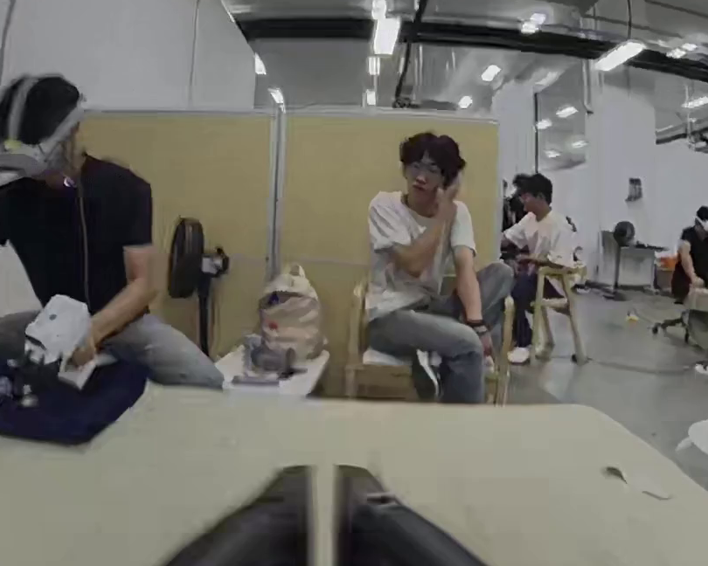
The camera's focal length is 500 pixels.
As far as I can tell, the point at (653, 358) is 11.3 ft from the camera.
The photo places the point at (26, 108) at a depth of 2.9 ft.
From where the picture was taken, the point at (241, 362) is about 6.4 ft away.
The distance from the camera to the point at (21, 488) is 2.0 ft.
